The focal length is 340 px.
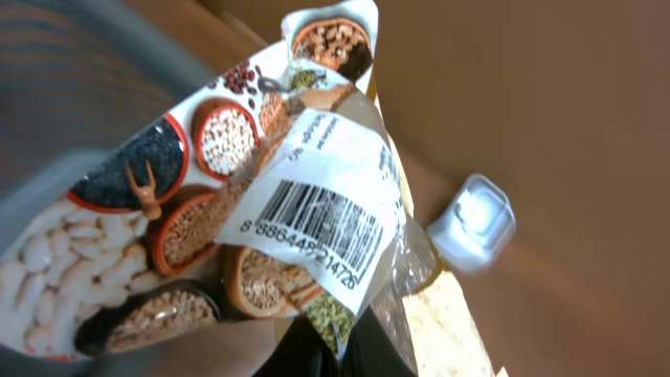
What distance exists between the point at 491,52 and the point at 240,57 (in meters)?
0.428

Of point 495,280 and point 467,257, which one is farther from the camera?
point 495,280

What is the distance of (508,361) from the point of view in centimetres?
58.0

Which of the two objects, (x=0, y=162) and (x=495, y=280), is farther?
(x=495, y=280)

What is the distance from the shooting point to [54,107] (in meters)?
0.357

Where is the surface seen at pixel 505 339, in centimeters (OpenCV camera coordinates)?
(29.7, 26.5, 59.5)

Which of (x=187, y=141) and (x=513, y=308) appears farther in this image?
(x=513, y=308)

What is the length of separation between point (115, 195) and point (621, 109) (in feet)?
1.822

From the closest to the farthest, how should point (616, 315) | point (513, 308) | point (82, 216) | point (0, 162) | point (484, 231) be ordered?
point (82, 216) → point (0, 162) → point (484, 231) → point (513, 308) → point (616, 315)

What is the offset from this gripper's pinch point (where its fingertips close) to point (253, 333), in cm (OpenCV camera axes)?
(-11.2, 16.3, 36.8)

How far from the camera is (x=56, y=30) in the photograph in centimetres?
28.7

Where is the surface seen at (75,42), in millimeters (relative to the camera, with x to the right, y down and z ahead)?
(-227, -128, 293)

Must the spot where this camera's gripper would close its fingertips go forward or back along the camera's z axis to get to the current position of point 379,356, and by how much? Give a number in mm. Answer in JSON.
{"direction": "back", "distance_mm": 35}

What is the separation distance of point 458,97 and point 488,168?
153 mm

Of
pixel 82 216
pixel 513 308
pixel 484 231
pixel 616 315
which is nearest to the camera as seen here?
pixel 82 216

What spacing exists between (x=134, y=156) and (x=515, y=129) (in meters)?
0.557

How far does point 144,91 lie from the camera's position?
11.99 inches

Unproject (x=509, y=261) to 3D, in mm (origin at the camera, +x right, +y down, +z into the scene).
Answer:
(339, 141, 664)

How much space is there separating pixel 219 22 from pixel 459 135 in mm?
493

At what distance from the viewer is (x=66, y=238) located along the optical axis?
0.305ft

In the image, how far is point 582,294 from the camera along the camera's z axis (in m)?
0.696

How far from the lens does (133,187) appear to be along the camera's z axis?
9.7 centimetres

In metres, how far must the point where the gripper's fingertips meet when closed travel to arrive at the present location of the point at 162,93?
0.276

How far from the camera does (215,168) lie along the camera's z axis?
0.104 meters

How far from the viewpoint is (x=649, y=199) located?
0.502m

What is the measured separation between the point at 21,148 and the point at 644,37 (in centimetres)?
69.2

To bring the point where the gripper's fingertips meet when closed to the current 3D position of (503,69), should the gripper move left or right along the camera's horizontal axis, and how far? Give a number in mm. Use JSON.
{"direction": "right", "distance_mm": 235}
